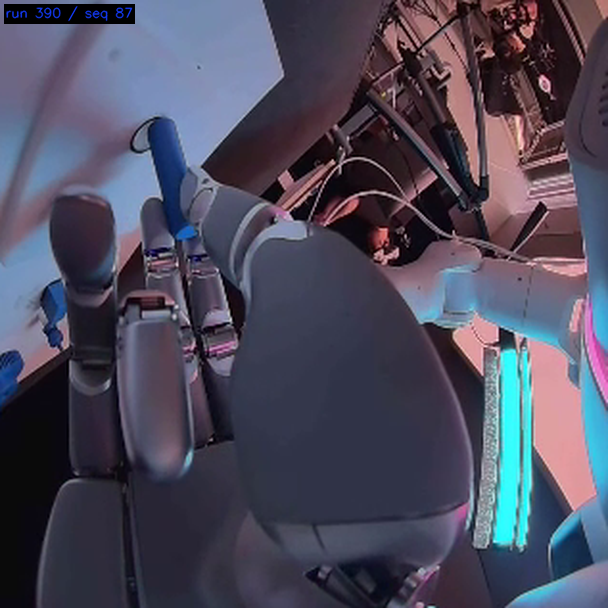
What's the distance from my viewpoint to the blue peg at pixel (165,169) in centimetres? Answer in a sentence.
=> It's roughly 10.5 centimeters from the lens.
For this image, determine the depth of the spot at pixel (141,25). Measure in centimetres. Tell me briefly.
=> Close to 6.0 centimeters.
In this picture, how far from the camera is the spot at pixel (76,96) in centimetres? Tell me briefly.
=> About 5.5 centimeters from the camera.
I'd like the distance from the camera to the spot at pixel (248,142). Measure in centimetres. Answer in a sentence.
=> I'd say 25.7 centimeters.
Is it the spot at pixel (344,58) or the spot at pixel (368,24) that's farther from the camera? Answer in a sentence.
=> I'd go with the spot at pixel (344,58).
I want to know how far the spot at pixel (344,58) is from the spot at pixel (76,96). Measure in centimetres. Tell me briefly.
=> Somewhere around 29.3 centimeters.
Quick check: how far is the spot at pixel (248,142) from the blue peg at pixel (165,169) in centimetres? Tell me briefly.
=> Around 17.7 centimeters.
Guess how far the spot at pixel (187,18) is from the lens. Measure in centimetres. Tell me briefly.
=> Roughly 7.4 centimeters.
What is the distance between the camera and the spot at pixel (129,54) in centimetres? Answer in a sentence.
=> It's 6.4 centimeters away.
